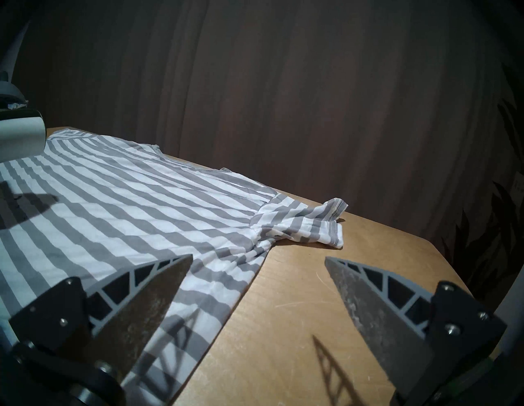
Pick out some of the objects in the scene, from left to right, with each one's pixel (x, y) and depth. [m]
gray white striped shirt: [89, 207]; 0.215 m
dark curtain: [387, 109]; 0.806 m

